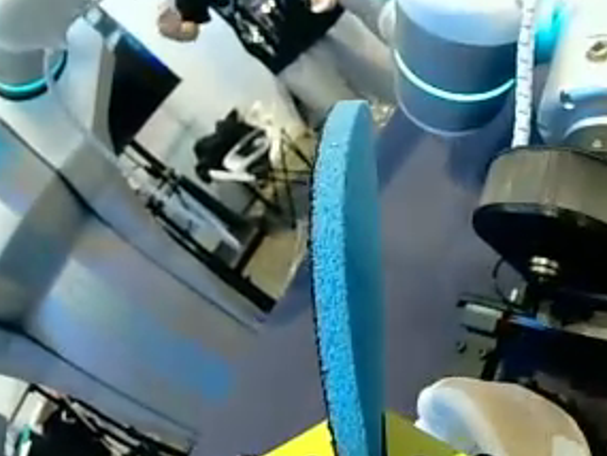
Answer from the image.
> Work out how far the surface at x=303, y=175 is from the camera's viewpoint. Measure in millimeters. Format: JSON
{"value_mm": 2631}
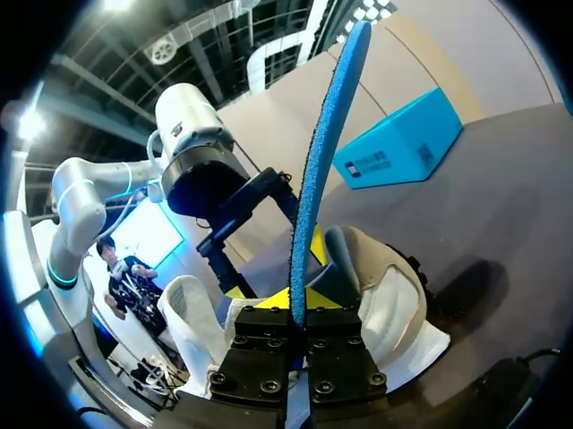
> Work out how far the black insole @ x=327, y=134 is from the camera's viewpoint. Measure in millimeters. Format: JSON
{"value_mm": 66}
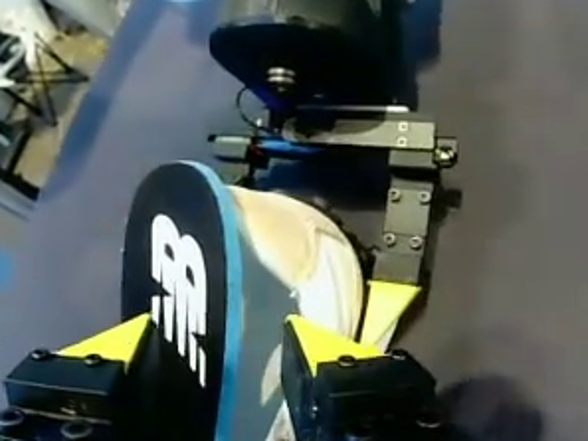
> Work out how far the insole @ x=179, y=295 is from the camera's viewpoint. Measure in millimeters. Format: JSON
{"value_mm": 137}
